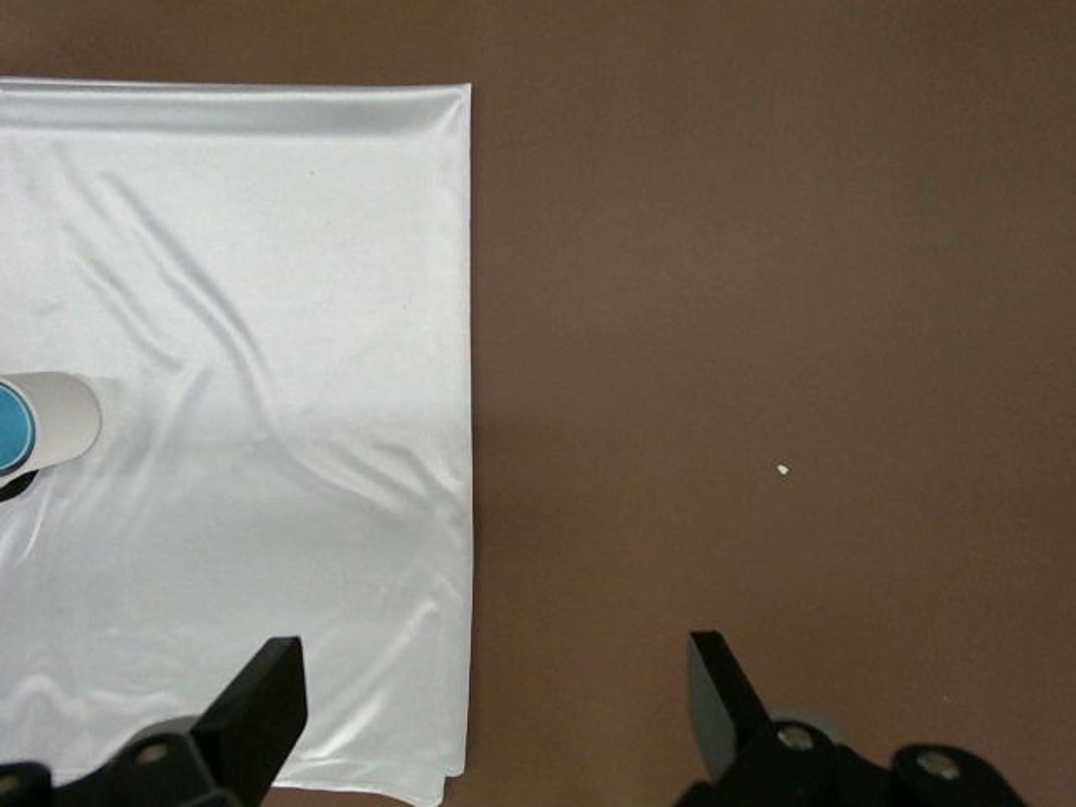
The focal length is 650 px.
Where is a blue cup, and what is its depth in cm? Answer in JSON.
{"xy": [17, 419], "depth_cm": 53.7}
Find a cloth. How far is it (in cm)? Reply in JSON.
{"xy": [241, 259], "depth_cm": 61.1}
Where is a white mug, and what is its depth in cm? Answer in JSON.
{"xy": [51, 412], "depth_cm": 56.7}
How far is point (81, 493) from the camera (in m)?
0.64
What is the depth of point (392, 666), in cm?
65.8
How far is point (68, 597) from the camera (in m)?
0.65
